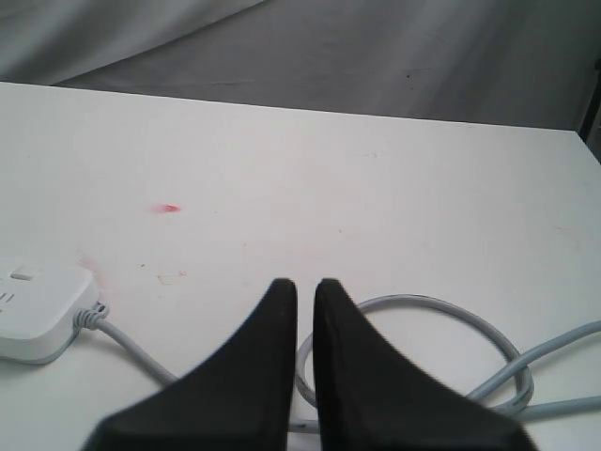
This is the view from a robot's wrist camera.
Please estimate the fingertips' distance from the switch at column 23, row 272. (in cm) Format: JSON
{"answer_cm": 29.8}
